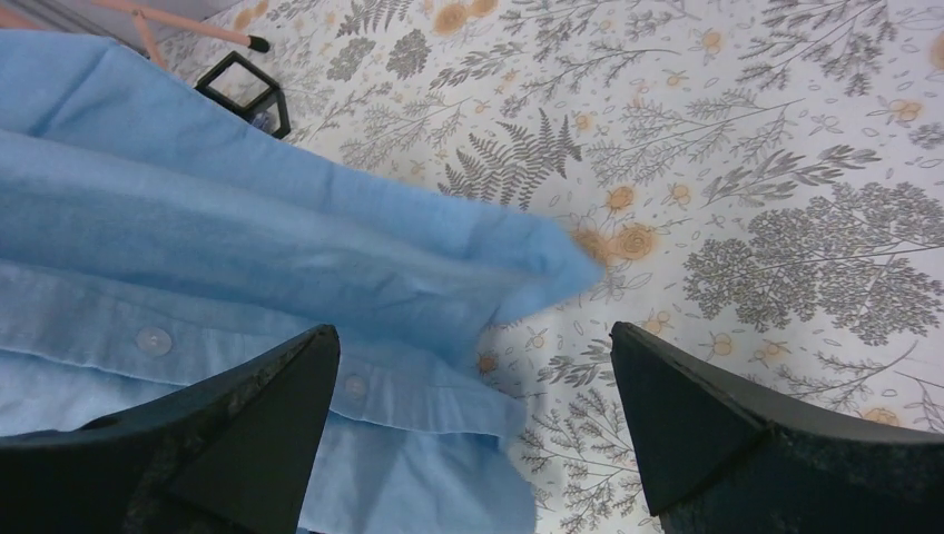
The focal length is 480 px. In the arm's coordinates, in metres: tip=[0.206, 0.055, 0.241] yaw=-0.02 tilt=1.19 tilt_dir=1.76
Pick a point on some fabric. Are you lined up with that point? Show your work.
Fabric: pixel (716, 128)
Where the gripper would land if it went straight down: (624, 371)
Offset right in the picture ≈ 0.083 m
Offset up in the picture ≈ 0.180 m
Picture right, in the arm's axes = (cos(yaw), sin(yaw)) = (cos(-0.02), sin(-0.02)) = (1.000, -0.020)
Picture up, in the arm's axes = (-sin(yaw), cos(yaw)) = (0.020, 1.000)
Move = offset right × picture right + offset up × picture up = 0.083 × (1.000, -0.020) + 0.180 × (0.020, 1.000) = (0.087, 0.178) m
Target = tip + move = (0.206, 0.055) + (0.087, 0.178) = (0.293, 0.233) m
Distance to move = √(0.087² + 0.178²) = 0.198 m
Lined up (within 0.02 m)? 0.198 ≥ 0.02, so no
